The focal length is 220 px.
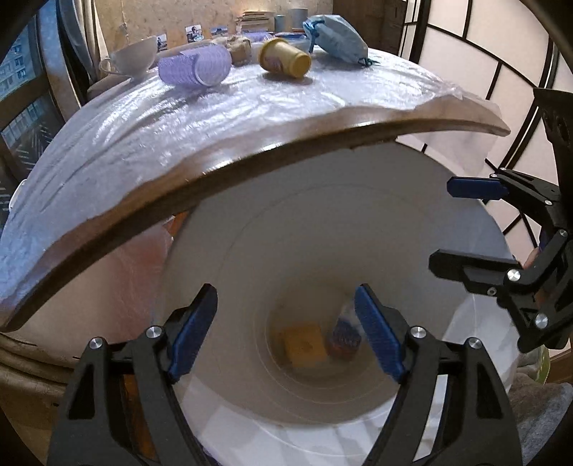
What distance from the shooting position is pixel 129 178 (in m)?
0.085

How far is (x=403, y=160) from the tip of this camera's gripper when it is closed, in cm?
15.6

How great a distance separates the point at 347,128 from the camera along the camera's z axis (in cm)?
10.7

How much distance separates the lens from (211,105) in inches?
4.96

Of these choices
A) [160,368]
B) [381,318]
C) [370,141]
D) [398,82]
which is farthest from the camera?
[398,82]

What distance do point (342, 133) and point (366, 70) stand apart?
18.3cm

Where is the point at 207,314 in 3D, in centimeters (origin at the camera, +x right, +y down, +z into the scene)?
(-3.7, 3.7, 9.7)

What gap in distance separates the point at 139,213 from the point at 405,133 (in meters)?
0.164

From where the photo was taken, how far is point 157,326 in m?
0.072

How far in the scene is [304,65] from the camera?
0.148 meters

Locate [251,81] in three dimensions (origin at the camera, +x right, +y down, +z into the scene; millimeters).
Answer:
(-28, -132, 154)

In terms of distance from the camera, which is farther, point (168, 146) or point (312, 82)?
point (312, 82)

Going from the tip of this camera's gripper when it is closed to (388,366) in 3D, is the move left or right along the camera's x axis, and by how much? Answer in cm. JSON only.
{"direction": "right", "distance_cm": 4.0}

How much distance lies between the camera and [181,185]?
81 mm

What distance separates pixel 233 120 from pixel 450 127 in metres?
0.184

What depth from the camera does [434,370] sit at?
0.050 m

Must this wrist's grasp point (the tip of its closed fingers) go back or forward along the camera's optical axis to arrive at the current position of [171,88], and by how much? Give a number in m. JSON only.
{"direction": "forward", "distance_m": 0.037}

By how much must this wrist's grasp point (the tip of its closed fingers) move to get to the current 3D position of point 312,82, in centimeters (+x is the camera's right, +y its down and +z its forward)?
(2.4, -16.5, 2.3)

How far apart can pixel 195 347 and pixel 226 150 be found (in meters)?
0.088

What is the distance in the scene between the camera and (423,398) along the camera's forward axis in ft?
0.134

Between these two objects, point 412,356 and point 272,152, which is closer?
point 412,356

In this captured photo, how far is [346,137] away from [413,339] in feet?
0.334

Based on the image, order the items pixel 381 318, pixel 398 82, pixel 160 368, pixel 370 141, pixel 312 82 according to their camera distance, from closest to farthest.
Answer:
pixel 160 368 < pixel 381 318 < pixel 370 141 < pixel 312 82 < pixel 398 82

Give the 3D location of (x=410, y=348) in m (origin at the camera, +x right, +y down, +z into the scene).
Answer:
(0.047, 0.042, 0.065)

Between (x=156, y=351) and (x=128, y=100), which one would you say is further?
(x=128, y=100)

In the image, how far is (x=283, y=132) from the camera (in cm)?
10.2

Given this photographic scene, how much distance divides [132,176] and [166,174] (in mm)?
22
